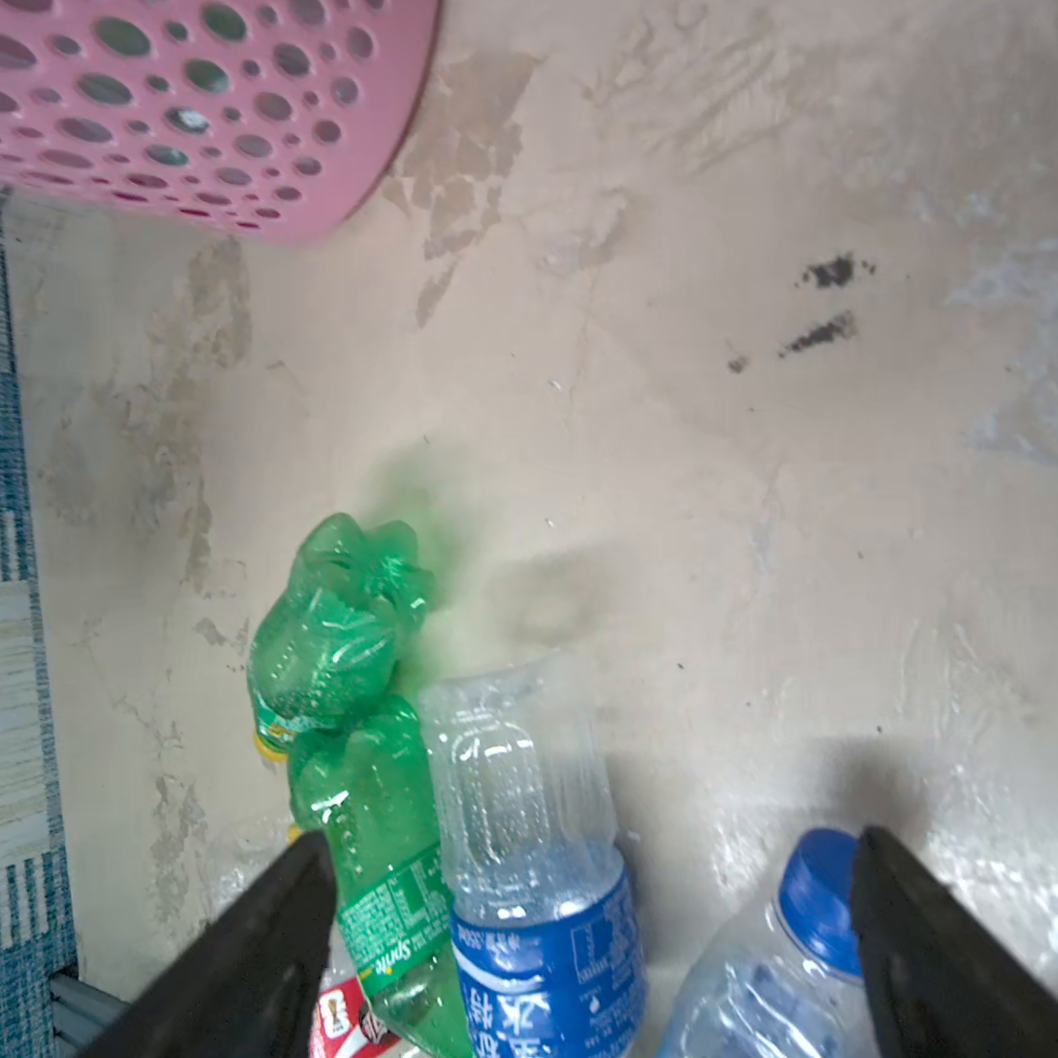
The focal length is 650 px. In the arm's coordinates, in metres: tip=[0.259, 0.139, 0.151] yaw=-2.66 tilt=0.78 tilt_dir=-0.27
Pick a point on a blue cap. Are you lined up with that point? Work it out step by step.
Blue cap: at (815, 885)
Spot straight below the gripper: (832, 691)
Gap right in the image ≈ 0.005 m, after correcting for the viewing angle (in raw pixels, the point is left of the landing spot)
Gap up in the image ≈ -0.040 m
Image right, in the arm's axes = (cos(yaw), sin(yaw)) = (cos(-2.66), sin(-2.66)) = (-0.886, -0.463)
Image up, in the arm's axes = (-sin(yaw), cos(yaw)) = (0.463, -0.886)
Move = gap right × image right + gap up × image up = 0.005 × (-0.886, -0.463) + (-0.040) × (0.463, -0.886) = (-0.023, 0.033) m
Goal = tip + move = (0.259, 0.139) + (-0.023, 0.033) = (0.236, 0.172) m
Length of the move = √((-0.023)² + 0.033²) = 0.040 m
Lined up (within 0.02 m)? 0.040 ≥ 0.02, so no
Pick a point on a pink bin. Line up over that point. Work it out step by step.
Pink bin: at (202, 82)
Spot straight below the gripper: (832, 691)
Gap right in the image ≈ -0.198 m
Gap up in the image ≈ 0.205 m
Image right, in the arm's axes = (cos(yaw), sin(yaw)) = (cos(-2.66), sin(-2.66)) = (-0.886, -0.463)
Image up, in the arm's axes = (-sin(yaw), cos(yaw)) = (0.463, -0.886)
Move = gap right × image right + gap up × image up = -0.198 × (-0.886, -0.463) + 0.205 × (0.463, -0.886) = (0.270, -0.090) m
Goal = tip + move = (0.259, 0.139) + (0.270, -0.090) = (0.529, 0.049) m
Length of the move = √(0.270² + (-0.090)²) = 0.285 m
Lined up before moving (within 0.02 m)? 0.285 ≥ 0.02, so no
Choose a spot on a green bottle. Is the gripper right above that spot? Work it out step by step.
Green bottle: at (336, 633)
Spot straight below the gripper: (832, 691)
Gap right in the image ≈ -0.173 m
Gap up in the image ≈ 0.010 m
Image right, in the arm's axes = (cos(yaw), sin(yaw)) = (cos(-2.66), sin(-2.66)) = (-0.886, -0.463)
Image up, in the arm's axes = (-sin(yaw), cos(yaw)) = (0.463, -0.886)
Move = gap right × image right + gap up × image up = -0.173 × (-0.886, -0.463) + 0.010 × (0.463, -0.886) = (0.158, 0.071) m
Goal = tip + move = (0.259, 0.139) + (0.158, 0.071) = (0.417, 0.210) m
Length of the move = √(0.158² + 0.071²) = 0.173 m
Lined up (within 0.02 m)? 0.173 ≥ 0.02, so no
